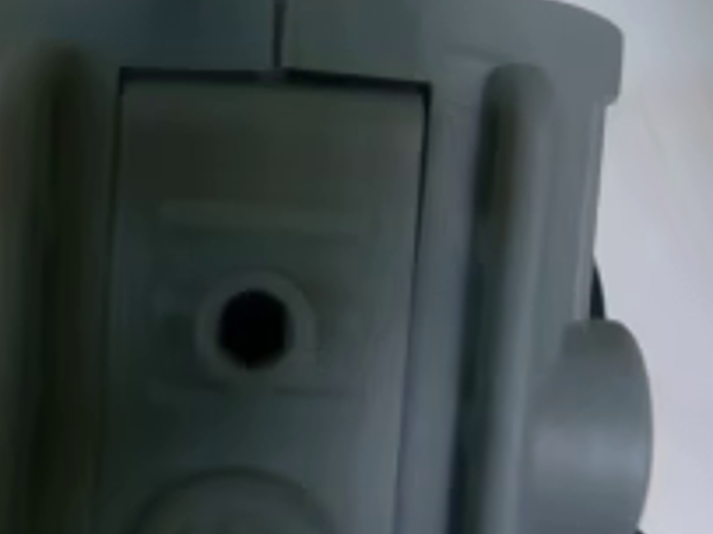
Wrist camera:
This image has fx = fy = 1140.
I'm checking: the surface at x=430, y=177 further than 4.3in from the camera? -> no
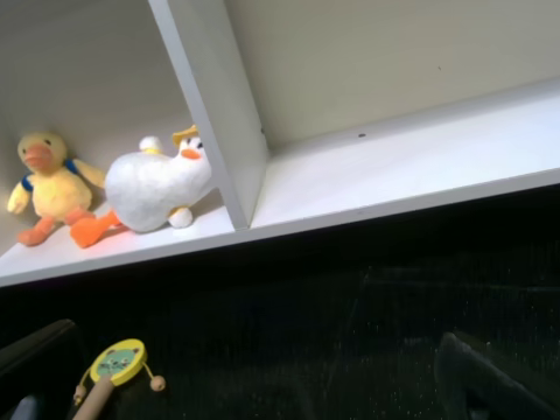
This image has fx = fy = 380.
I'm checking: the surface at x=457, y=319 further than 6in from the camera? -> yes
